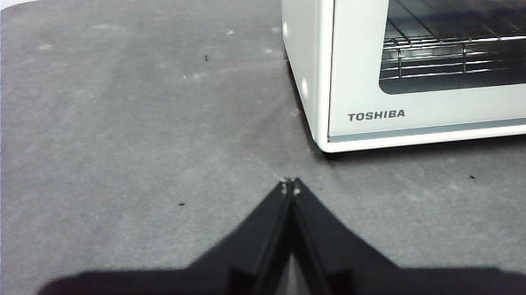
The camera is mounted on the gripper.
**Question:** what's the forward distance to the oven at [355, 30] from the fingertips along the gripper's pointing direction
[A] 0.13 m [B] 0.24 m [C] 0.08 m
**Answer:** [A]

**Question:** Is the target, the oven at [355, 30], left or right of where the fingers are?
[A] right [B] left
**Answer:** [A]

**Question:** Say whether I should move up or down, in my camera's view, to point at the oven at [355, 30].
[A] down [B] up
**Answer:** [B]

